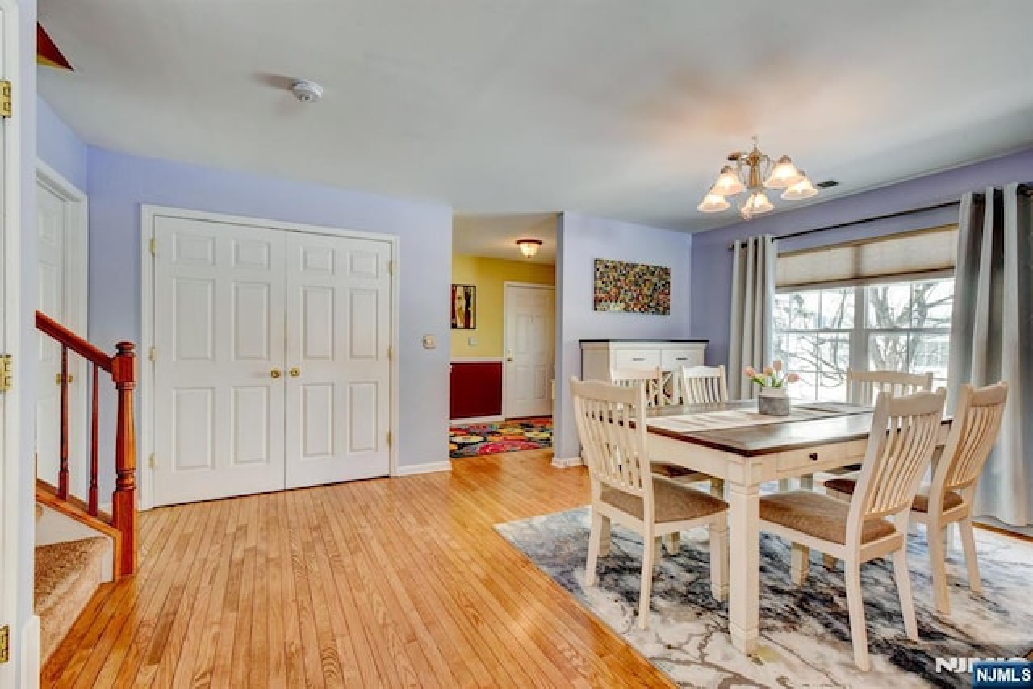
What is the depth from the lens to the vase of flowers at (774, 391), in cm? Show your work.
Edges: (776, 360), (776, 416)
Actual span across the view ≈ 28.5 cm
Apparent span = 416 - 360 = 56 px
Focal length ≈ 460 px
Depth = focal length · actual span / apparent span = 460 · 28.5 / 56 = 234.1 cm
